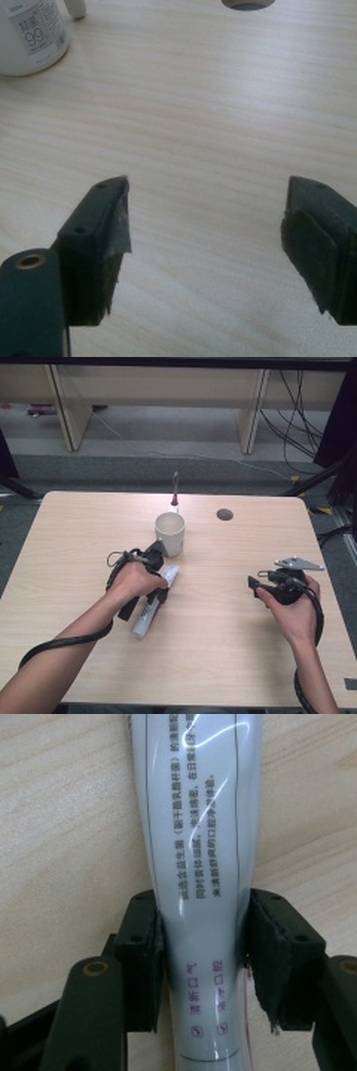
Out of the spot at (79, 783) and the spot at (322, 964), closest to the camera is the spot at (322, 964).
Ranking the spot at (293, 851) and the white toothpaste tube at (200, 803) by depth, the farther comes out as the spot at (293, 851).
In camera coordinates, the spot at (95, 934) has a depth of 10.7 cm.
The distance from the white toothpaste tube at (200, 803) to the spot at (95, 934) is 5.7 cm.
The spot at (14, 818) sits 9.7 cm from the camera.
